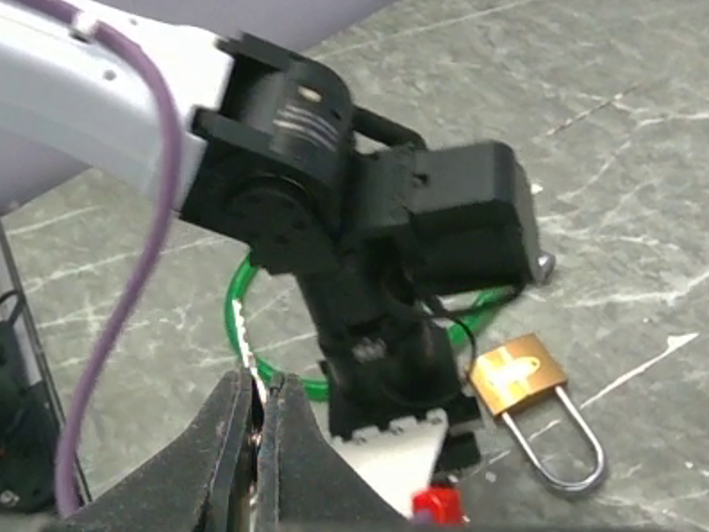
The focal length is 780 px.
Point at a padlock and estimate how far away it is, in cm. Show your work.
Position in the image: (517, 374)
Opposite edges: (494, 349), (597, 486)
Apparent size = sqrt((597 - 494)^2 + (486 - 349)^2) = 171 px
Real size ≈ 11.3 cm
Distance from the camera = focal length * real size / apparent size = 780 * 11.3 / 171 = 51.5 cm
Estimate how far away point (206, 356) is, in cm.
63.6
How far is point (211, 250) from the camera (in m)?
0.707
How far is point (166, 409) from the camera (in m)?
0.616
